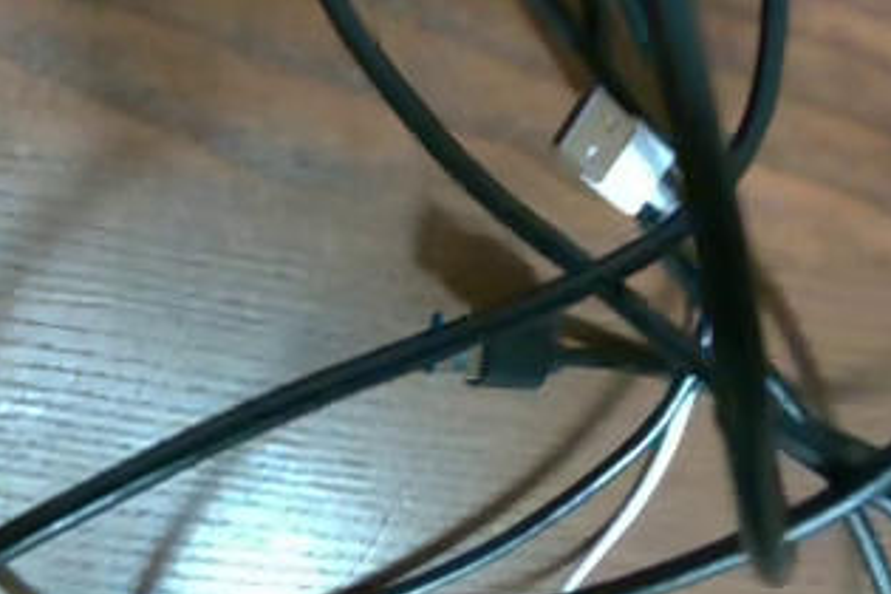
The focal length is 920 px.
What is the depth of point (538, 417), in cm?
21.1
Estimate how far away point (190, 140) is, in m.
0.18
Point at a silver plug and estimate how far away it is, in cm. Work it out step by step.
Location: (609, 151)
Edges: (569, 116), (675, 205)
Apparent span = √((675 − 569)² + (205 − 116)²) = 138 px
Physical span ≈ 2.9 cm
Depth = focal length × physical span ÷ apparent span = 920 × 2.9 ÷ 138 = 19.3 cm
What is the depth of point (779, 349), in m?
0.22
